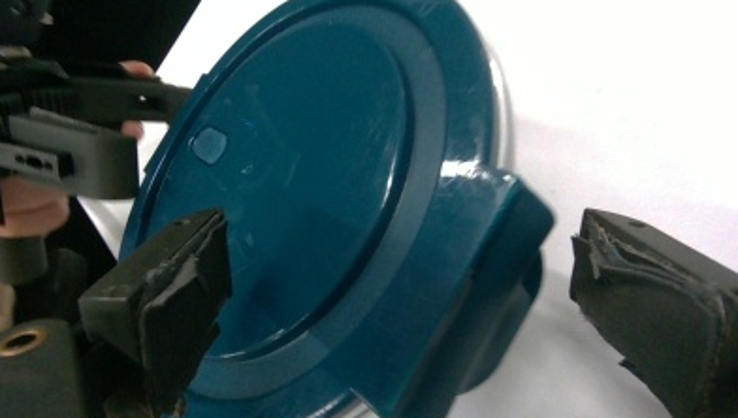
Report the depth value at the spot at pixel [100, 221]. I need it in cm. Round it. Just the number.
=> 33
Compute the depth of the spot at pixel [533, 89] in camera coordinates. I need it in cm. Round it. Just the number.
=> 16
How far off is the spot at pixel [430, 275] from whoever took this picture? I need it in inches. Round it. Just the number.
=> 3
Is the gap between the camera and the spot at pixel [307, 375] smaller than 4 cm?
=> No.
